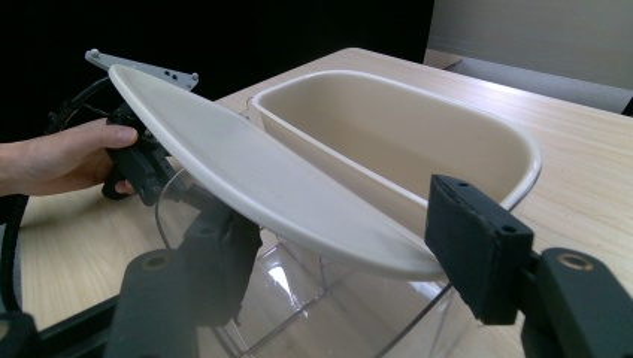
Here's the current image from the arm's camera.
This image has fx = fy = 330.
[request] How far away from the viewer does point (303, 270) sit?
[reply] Around 26.8 centimetres.
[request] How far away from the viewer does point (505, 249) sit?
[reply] Around 6.8 centimetres.
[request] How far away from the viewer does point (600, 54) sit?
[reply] Around 133.3 centimetres.
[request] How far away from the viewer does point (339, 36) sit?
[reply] Around 118.4 centimetres.
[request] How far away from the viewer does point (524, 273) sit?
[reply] Around 6.8 centimetres.
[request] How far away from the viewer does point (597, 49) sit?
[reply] Around 133.5 centimetres.
